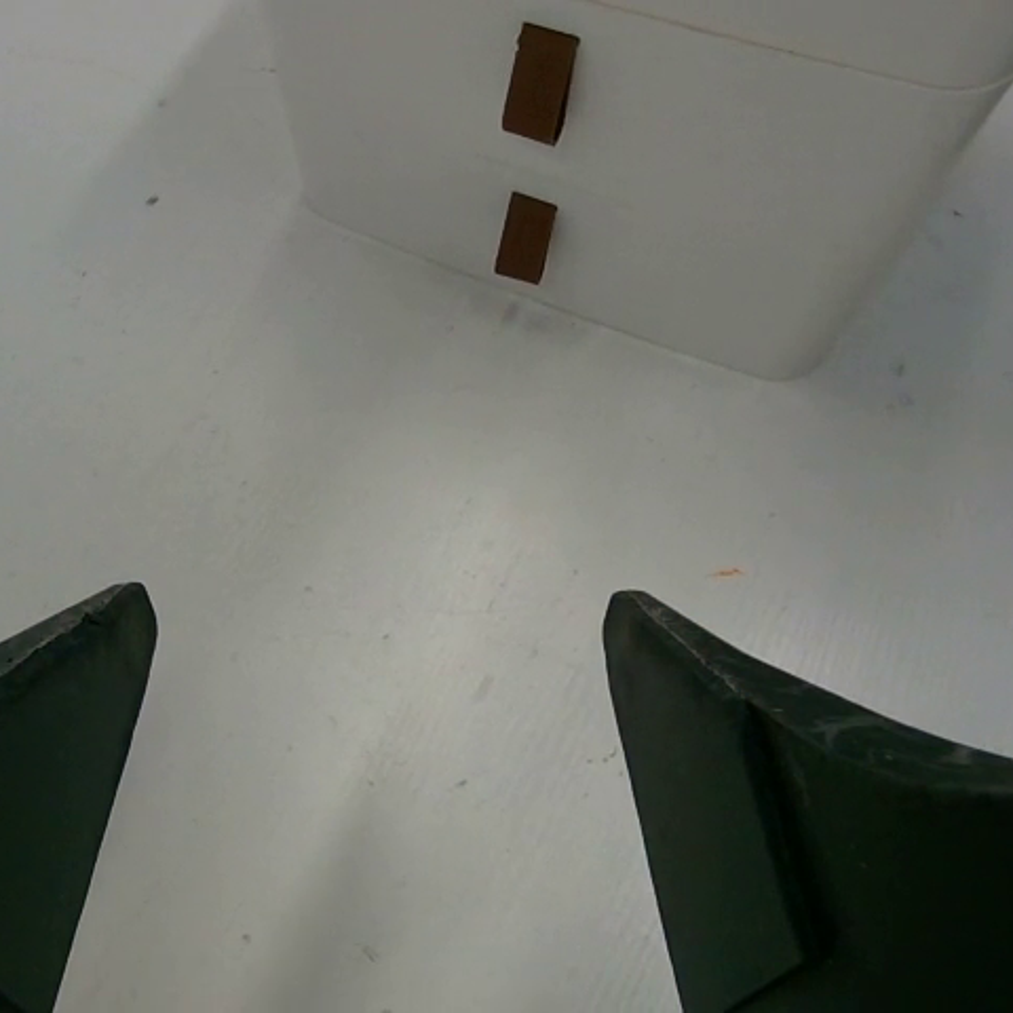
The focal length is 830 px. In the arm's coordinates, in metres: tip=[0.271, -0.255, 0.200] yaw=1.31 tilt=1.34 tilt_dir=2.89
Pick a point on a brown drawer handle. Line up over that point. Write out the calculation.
Brown drawer handle: at (543, 64)
Where the gripper would land: (423, 771)
Gap right in the picture ≈ 0.049 m
Gap up in the picture ≈ 0.210 m
Picture right, in the arm's axes = (cos(yaw), sin(yaw)) = (cos(1.31), sin(1.31)) = (0.258, 0.966)
Picture up, in the arm's axes = (-sin(yaw), cos(yaw)) = (-0.966, 0.258)
Move = gap right * picture right + gap up * picture up = 0.049 * (0.258, 0.966) + 0.210 * (-0.966, 0.258) = (-0.190, 0.102) m
Goal = tip + move = (0.271, -0.255) + (-0.190, 0.102) = (0.081, -0.153) m
Length of the move = sqrt((-0.190)^2 + 0.102^2) = 0.216 m
Lined up already (within 0.02 m)? 0.216 >= 0.02, so no
